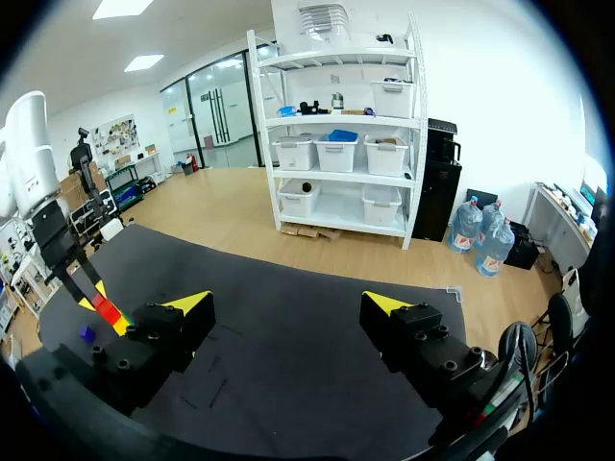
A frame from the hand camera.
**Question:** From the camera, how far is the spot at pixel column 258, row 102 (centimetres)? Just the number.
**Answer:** 127.9

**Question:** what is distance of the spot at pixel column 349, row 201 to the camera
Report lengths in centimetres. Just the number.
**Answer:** 183.4

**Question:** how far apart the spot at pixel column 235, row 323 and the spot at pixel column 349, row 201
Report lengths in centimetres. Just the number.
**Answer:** 167.7

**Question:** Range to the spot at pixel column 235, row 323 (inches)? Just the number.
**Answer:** 12.8

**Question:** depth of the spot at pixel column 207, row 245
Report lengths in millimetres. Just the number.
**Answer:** 1802

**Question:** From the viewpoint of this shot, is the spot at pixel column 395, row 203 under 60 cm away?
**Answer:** no

